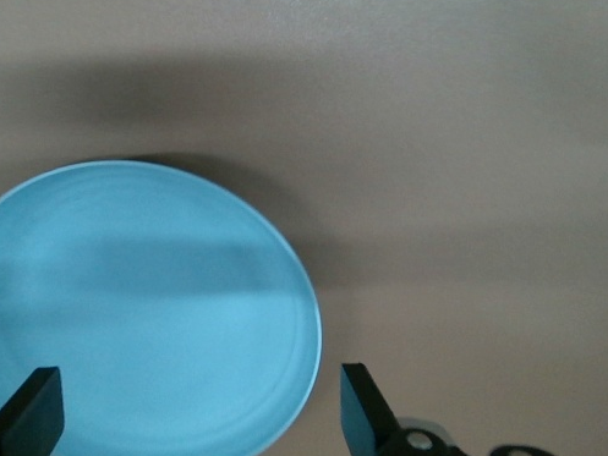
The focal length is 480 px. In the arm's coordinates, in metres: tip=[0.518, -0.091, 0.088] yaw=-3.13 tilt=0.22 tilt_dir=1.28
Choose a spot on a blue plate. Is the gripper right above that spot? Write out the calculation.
Blue plate: at (129, 275)
Spot straight below the gripper: (223, 252)
Error right in the image ~ -0.053 m
Error up in the image ~ -0.014 m
Image right, in the arm's axes = (cos(yaw), sin(yaw)) = (cos(-3.13), sin(-3.13)) = (-1.000, -0.012)
Image up, in the arm's axes = (-sin(yaw), cos(yaw)) = (0.012, -1.000)
Move = error right * image right + error up * image up = -0.053 * (-1.000, -0.012) + (-0.014) * (0.012, -1.000) = (0.053, 0.015) m
New position = tip + move = (0.518, -0.091) + (0.053, 0.015) = (0.571, -0.076) m
Distance to move = sqrt(0.053**2 + 0.015**2) = 0.055 m
Lined up (within 0.02 m)? 0.055 >= 0.02, so no
